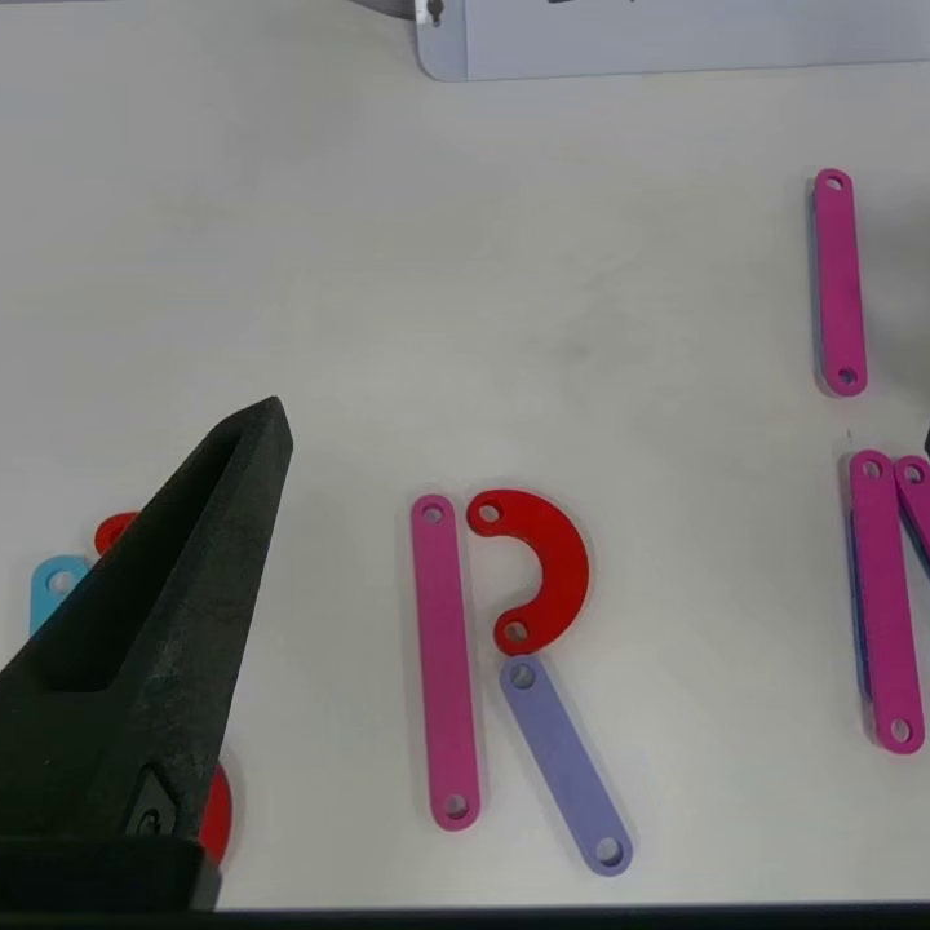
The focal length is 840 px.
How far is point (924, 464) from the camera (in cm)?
38.2
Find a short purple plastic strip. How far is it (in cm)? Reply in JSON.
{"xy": [527, 686], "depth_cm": 32.7}
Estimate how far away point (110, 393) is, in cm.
35.3
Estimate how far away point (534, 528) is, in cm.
34.9
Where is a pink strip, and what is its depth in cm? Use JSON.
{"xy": [441, 618], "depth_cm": 32.9}
